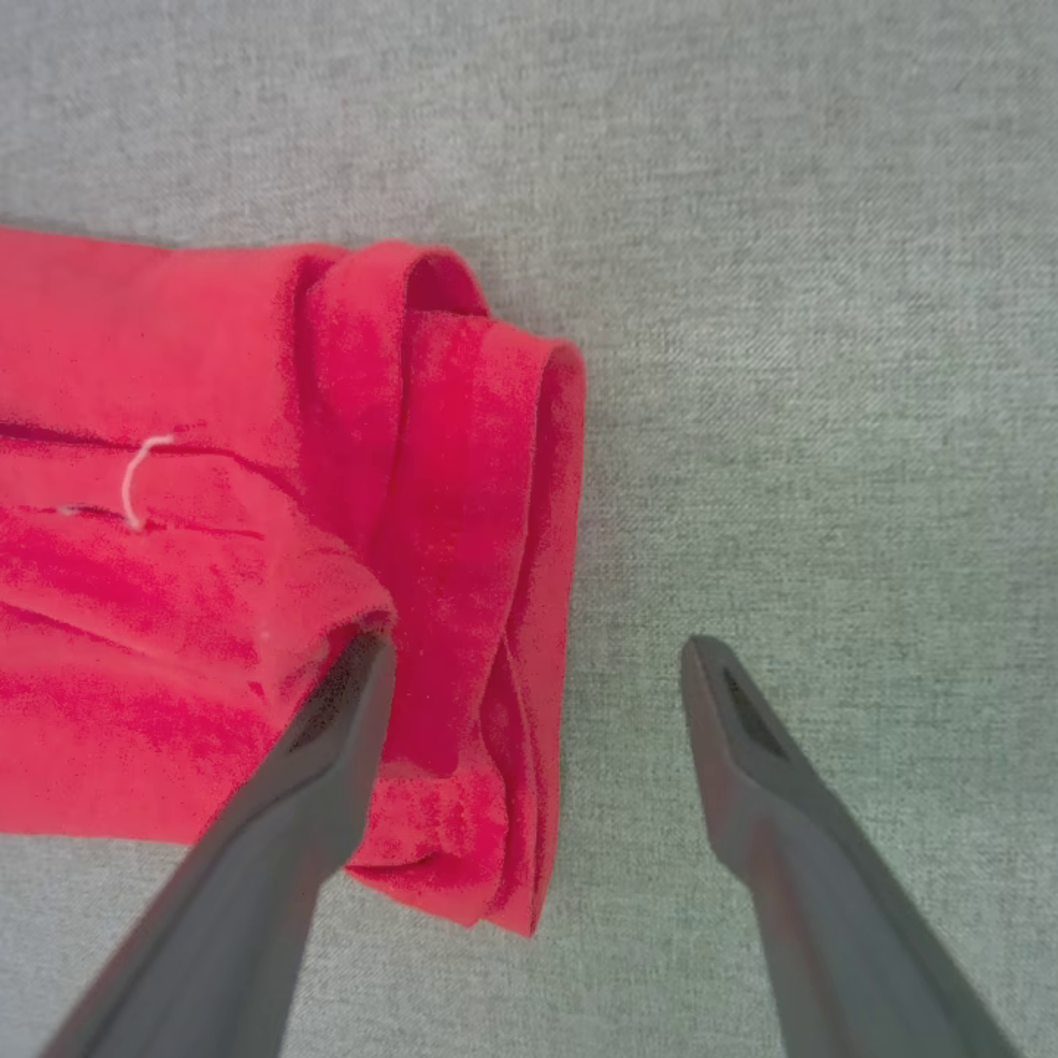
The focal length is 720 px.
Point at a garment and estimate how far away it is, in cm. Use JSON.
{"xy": [60, 468], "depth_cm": 12.4}
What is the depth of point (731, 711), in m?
0.09
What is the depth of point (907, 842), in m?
0.12
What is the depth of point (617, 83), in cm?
12.5
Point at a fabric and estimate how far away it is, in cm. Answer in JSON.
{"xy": [994, 266], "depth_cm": 11.5}
